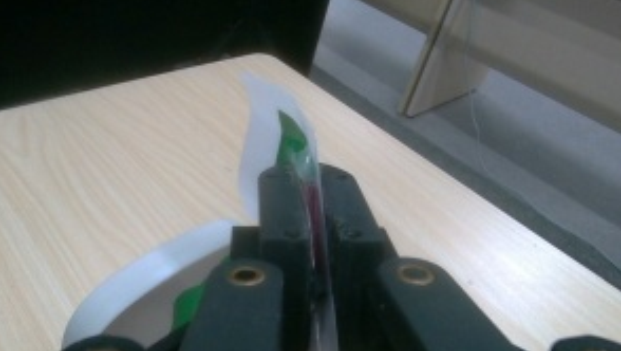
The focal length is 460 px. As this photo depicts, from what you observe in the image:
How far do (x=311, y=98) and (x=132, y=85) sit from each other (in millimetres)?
219

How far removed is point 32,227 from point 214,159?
17.3 centimetres

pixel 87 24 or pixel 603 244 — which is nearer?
pixel 87 24

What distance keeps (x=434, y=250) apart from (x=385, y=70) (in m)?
2.04

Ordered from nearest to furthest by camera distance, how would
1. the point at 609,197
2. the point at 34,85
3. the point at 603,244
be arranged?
the point at 34,85 → the point at 603,244 → the point at 609,197

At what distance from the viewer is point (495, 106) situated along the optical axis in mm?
2329

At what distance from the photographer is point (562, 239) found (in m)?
1.69

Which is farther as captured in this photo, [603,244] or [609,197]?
[609,197]

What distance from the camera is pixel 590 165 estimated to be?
2104mm

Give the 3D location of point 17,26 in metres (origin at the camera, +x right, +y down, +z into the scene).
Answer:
(-0.610, -0.312, 0.887)

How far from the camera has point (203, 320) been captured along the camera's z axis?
0.200ft

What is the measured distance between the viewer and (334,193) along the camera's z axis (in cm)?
9.8

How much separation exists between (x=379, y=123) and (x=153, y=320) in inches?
74.54

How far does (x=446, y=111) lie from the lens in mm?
2186

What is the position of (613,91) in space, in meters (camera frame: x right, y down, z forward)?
(0.959, -0.267, 1.571)

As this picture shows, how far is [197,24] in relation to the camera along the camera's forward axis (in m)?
1.26

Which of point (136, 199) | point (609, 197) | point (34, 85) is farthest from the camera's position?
point (609, 197)

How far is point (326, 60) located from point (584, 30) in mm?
1107

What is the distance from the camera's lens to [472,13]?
5.699ft

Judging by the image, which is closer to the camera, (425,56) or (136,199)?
(136,199)

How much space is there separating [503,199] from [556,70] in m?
0.48

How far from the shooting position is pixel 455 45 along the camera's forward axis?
6.022ft

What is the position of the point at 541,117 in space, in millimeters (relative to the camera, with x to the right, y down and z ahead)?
(1109, -282, 2348)
